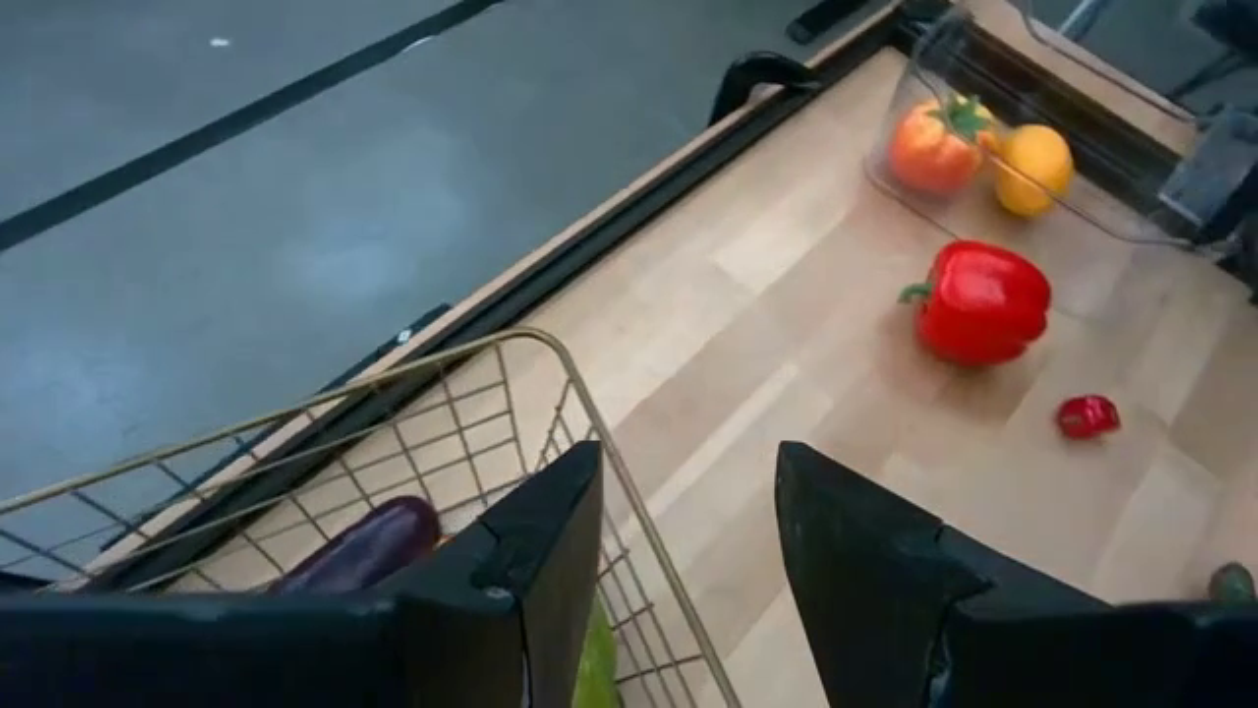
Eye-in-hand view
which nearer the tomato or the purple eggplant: The purple eggplant
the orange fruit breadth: 62mm
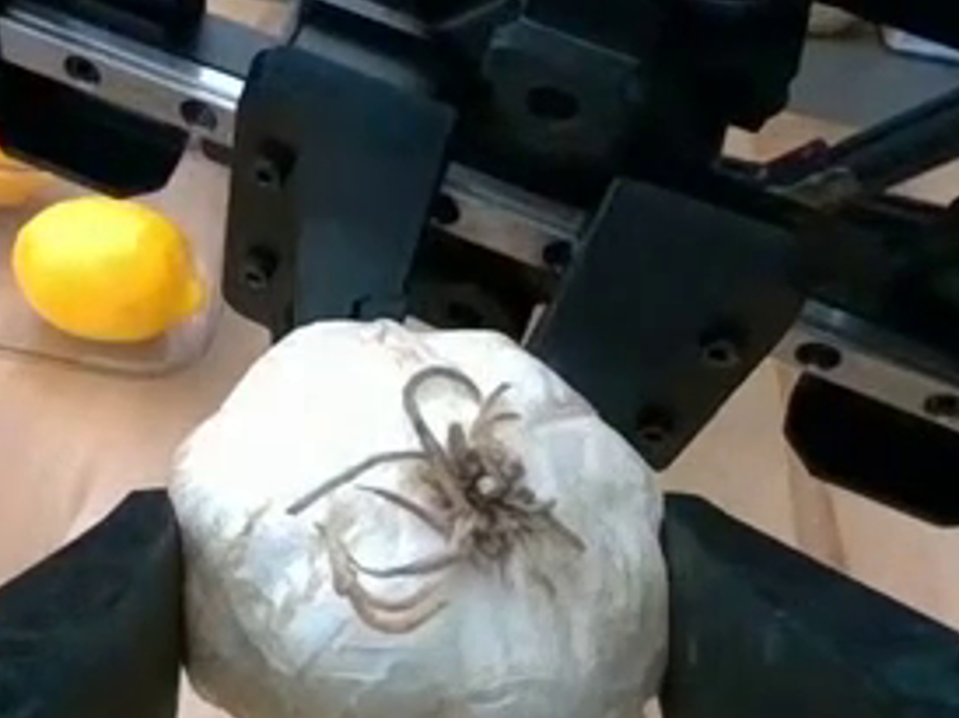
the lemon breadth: 58mm
